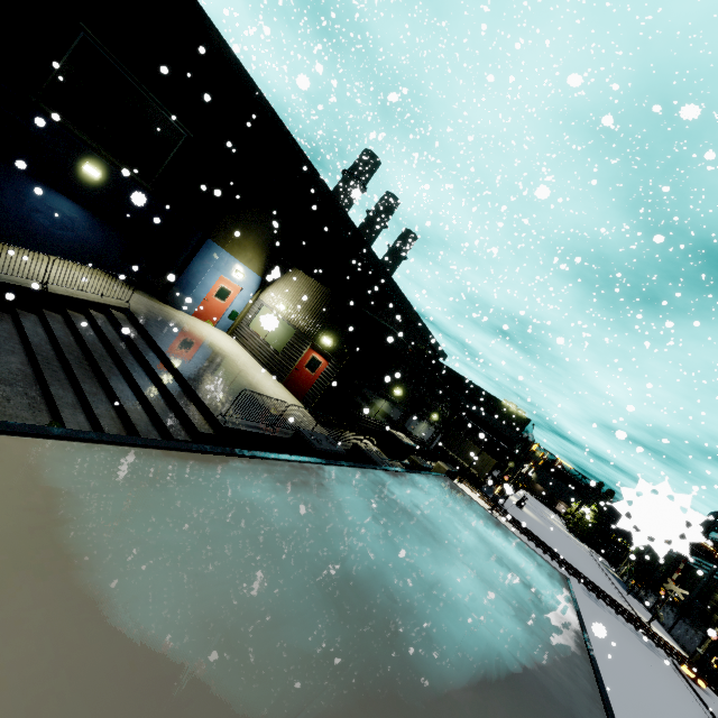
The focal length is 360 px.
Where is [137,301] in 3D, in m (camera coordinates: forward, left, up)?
(13.55, 8.36, 2.18)

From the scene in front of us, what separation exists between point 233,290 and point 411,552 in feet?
58.3

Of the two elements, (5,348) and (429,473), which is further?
(5,348)

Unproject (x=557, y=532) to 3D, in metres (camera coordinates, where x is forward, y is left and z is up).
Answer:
(67.00, -36.95, -32.35)

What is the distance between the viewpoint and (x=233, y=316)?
62.2ft

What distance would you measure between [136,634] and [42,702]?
25 cm

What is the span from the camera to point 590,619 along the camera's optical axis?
922 inches

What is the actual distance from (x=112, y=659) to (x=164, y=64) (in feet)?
54.8

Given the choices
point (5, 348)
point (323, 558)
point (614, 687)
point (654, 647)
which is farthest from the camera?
point (654, 647)

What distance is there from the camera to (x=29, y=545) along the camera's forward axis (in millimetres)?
1047

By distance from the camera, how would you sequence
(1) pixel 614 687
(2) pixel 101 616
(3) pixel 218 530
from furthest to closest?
(1) pixel 614 687 > (3) pixel 218 530 > (2) pixel 101 616

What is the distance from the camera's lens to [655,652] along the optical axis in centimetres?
2789

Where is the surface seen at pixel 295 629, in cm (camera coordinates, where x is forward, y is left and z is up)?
(141, 25, -106)

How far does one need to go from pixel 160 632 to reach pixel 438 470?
88.3ft

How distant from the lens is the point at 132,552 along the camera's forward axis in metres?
1.25

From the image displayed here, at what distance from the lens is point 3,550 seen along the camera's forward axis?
99cm

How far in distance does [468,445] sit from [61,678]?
46276 millimetres

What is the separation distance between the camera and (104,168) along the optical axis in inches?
494

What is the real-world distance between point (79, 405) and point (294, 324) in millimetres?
10502

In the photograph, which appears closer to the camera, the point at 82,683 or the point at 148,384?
the point at 82,683

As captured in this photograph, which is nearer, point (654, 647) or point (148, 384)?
point (148, 384)

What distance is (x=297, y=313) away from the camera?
1781 centimetres

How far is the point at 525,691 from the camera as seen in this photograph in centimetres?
211
